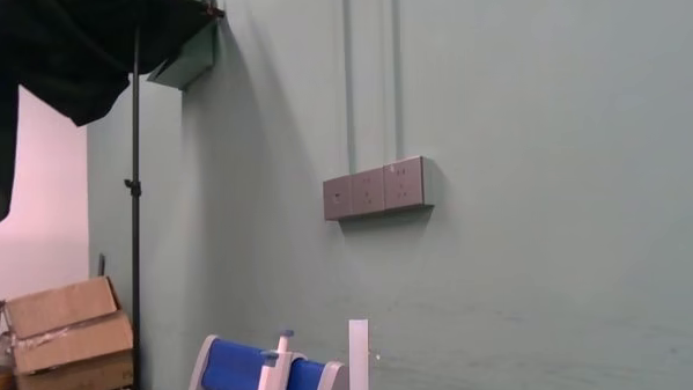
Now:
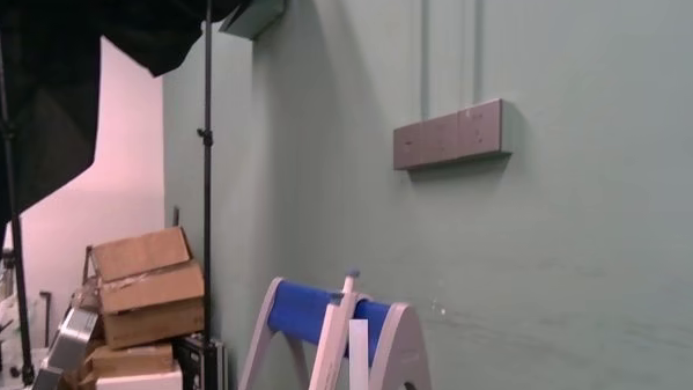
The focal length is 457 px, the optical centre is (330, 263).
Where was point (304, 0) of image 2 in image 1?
[233, 55]
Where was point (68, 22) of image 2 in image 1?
out of view
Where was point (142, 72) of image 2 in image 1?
[65, 121]
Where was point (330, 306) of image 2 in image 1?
[265, 367]
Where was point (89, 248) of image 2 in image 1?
[2, 302]
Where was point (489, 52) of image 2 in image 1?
[409, 113]
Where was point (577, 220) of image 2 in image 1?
[495, 268]
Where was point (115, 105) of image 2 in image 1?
[33, 150]
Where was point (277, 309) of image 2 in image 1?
[211, 369]
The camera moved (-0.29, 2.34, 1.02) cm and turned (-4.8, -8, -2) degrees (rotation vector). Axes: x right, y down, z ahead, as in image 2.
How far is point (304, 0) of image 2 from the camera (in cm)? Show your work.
Same point in image 1: (233, 55)
Lens distortion: small
Corrected for the turn = (233, 55) rotated by (4.8, 8, 2) degrees = (304, 9)
Parallax in y = 9 - 0 = 9 px, too small to triangulate
Depth by eye ≈ 128.1 cm
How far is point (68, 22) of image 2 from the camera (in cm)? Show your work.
Same point in image 1: out of view, so can't triangulate
Depth by eye ≈ 116.1 cm
